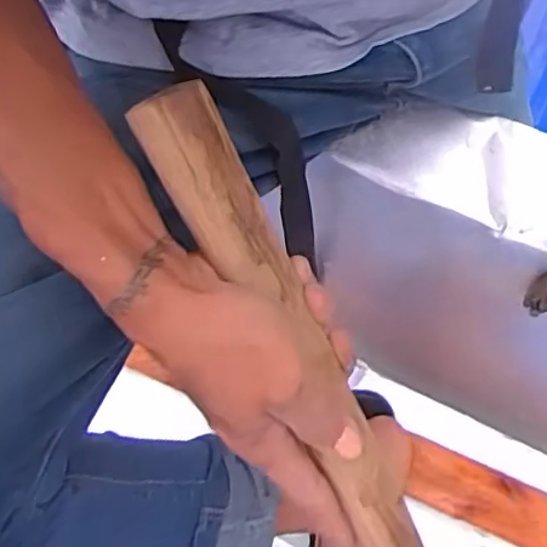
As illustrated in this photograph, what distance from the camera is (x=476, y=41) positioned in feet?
1.41

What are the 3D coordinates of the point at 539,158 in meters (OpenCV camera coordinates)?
(0.211, -0.091, 0.513)

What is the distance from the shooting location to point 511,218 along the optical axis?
0.50m

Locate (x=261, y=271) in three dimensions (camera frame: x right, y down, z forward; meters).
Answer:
(-0.005, -0.002, 0.333)

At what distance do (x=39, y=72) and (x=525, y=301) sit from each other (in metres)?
0.40

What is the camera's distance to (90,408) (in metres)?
0.40

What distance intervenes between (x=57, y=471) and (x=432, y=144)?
342 mm

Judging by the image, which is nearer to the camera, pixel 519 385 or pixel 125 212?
pixel 125 212

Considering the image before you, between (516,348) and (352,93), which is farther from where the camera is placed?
(516,348)

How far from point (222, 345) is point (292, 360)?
33 mm

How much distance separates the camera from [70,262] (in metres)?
0.31

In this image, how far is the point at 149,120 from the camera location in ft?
1.01

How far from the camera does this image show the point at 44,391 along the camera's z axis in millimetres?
366

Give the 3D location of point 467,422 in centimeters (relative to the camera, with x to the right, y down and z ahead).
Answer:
(20.5, 15.4, 72.1)

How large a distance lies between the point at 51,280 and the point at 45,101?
4.10 inches

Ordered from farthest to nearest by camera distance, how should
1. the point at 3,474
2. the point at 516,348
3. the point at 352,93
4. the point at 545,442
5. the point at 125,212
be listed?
the point at 545,442 → the point at 516,348 → the point at 352,93 → the point at 3,474 → the point at 125,212

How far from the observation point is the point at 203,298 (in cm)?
31.0

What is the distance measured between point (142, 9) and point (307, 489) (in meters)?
0.26

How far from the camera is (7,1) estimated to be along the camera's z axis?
0.994ft

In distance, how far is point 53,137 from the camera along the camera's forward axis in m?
0.30

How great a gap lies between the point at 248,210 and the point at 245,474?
243 millimetres

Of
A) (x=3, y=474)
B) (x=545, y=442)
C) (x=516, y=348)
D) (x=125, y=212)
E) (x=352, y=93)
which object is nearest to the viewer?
(x=125, y=212)
